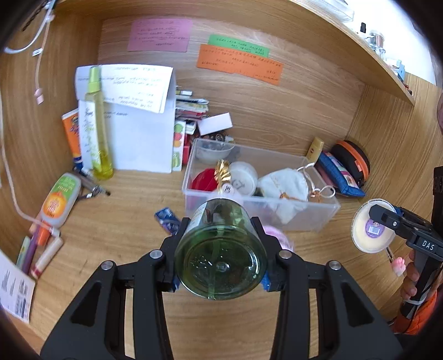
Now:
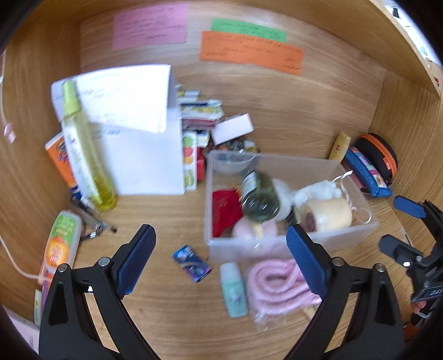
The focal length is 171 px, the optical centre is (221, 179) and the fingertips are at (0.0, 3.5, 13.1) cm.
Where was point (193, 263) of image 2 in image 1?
[171, 221]
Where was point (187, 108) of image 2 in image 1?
[181, 102]
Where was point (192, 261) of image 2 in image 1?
[170, 219]
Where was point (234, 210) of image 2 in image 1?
[209, 182]
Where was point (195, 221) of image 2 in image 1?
[176, 193]
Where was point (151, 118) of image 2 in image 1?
[155, 103]
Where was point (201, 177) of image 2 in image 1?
[186, 161]
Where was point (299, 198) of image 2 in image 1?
[264, 181]
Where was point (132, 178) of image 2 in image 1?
[130, 154]
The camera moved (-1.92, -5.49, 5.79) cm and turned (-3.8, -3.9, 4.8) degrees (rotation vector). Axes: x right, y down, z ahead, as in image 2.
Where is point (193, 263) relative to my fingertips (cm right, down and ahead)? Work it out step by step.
Same point in image 1: (171, 221)
Lens distortion: too large to triangulate
Depth: about 19.7 cm
Right of the camera: about -3.5 cm
Down from the camera: about 10.8 cm
Offset = (right, down, depth) - fingertips = (-3.5, 10.8, 19.7) - (0.0, 3.5, 13.1) = (-3.5, 7.3, 6.6) cm
Between the fingers? no
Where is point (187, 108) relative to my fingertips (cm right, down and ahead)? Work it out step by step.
Same point in image 1: (181, 102)
Lens distortion: too large to triangulate
Depth: about 23.8 cm
Right of the camera: about -5.1 cm
Down from the camera: about -10.7 cm
Offset = (right, down, depth) - fingertips = (-5.1, -10.7, 23.8) - (0.0, 3.5, 13.1) = (-5.1, -14.2, 10.7) cm
Between the fingers? no
